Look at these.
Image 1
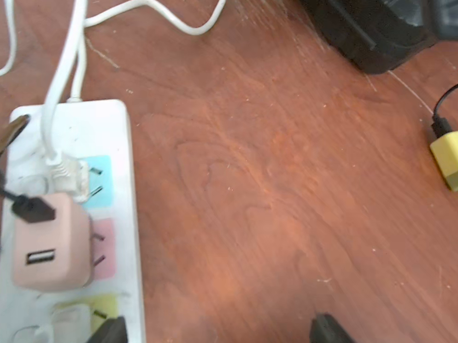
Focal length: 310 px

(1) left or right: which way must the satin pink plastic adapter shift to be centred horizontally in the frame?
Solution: right
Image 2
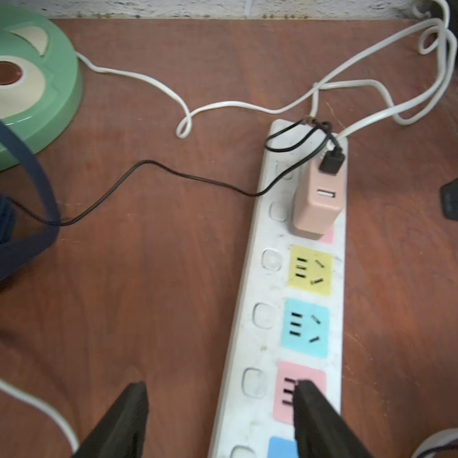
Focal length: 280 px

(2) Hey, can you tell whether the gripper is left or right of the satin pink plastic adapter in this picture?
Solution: left
